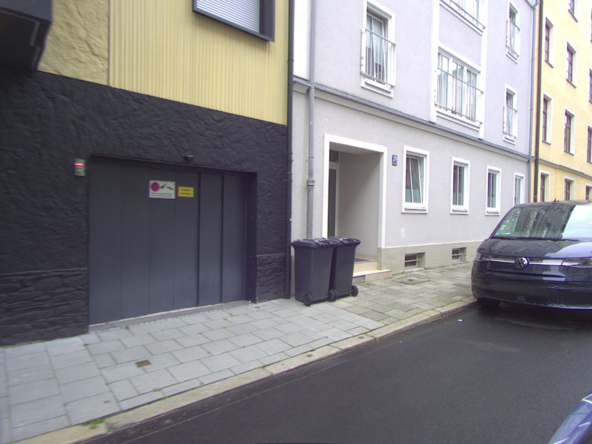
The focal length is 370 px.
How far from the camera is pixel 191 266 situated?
5913 mm

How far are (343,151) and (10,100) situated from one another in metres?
6.97

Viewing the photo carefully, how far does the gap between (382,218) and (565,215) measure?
384 cm

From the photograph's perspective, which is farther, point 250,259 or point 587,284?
point 250,259

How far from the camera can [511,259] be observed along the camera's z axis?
18.5 feet

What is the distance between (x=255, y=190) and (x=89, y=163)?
2.53 m

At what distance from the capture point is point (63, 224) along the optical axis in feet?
14.4

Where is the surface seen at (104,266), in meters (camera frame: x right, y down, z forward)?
(-2.59, 0.59, 5.01)

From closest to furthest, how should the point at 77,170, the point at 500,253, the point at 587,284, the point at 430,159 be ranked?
1. the point at 77,170
2. the point at 587,284
3. the point at 500,253
4. the point at 430,159

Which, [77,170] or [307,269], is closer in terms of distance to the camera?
[77,170]

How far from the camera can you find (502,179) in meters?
12.7

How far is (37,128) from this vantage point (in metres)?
4.22

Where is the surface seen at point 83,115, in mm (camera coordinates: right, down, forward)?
(-2602, -1249, 4505)

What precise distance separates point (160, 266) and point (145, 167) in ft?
4.71

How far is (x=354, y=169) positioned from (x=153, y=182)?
5206 mm

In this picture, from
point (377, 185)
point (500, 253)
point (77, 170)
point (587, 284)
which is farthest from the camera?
point (377, 185)

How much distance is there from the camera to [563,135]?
17.2 metres

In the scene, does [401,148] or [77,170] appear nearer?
[77,170]

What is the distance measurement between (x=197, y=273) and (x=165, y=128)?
221cm

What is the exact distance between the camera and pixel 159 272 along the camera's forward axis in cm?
558

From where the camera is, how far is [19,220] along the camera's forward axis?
414cm

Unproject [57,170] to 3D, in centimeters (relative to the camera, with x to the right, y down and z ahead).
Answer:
(-279, -59, 433)

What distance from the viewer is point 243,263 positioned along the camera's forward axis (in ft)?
21.0
